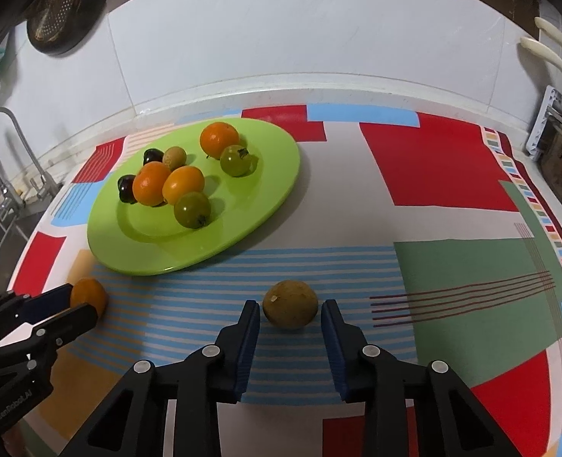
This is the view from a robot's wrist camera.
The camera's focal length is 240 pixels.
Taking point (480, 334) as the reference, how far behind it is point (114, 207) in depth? approx. 95 millimetres
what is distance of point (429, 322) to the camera approx. 113 millimetres
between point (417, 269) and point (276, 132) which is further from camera point (276, 132)
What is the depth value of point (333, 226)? approx. 168 millimetres
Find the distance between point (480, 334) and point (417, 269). approx. 67 millimetres
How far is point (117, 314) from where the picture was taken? approx. 133 millimetres
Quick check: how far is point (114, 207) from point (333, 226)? approx. 210 millimetres
